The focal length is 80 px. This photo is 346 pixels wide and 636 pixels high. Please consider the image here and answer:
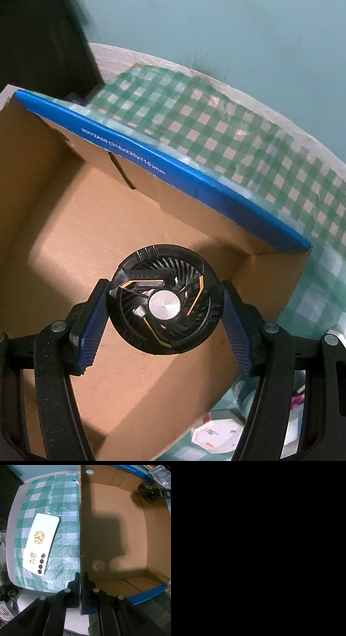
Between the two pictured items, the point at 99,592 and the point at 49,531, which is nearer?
the point at 99,592

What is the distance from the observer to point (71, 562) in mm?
190

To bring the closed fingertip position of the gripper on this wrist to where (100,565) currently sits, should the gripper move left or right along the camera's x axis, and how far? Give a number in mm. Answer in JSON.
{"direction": "right", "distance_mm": 45}

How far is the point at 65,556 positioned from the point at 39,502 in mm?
177

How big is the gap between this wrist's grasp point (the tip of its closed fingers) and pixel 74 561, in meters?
0.066

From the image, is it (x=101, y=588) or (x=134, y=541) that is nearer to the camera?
(x=101, y=588)

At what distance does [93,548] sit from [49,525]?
0.399 ft

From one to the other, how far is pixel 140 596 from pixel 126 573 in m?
0.104

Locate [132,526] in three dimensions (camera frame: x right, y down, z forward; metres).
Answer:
(0.137, -0.069, 0.201)

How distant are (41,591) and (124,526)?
0.302 meters

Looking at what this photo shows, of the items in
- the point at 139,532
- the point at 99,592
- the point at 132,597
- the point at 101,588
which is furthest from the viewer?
the point at 139,532

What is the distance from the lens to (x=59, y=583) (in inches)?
7.44

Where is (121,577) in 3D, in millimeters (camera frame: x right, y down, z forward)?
(103, 76, 202)

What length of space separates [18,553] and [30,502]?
161 millimetres

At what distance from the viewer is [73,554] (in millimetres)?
190

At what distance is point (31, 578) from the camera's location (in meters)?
0.182

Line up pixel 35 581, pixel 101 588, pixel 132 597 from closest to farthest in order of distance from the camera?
pixel 132 597, pixel 101 588, pixel 35 581

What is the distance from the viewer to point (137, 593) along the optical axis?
121mm

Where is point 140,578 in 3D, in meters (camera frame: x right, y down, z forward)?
(0.172, 0.082, 0.195)

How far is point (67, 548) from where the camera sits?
0.619ft

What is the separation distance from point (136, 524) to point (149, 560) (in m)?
0.122

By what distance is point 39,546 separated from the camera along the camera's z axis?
17.8 cm

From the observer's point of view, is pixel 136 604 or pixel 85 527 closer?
pixel 136 604

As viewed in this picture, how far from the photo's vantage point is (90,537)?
0.191 m

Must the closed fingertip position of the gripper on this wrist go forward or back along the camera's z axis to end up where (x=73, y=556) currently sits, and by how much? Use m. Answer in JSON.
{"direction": "forward", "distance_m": 0.062}

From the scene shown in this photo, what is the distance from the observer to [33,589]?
7.18 inches

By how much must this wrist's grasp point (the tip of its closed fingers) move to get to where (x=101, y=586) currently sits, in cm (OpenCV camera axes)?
(4.6, 4.3, 4.2)
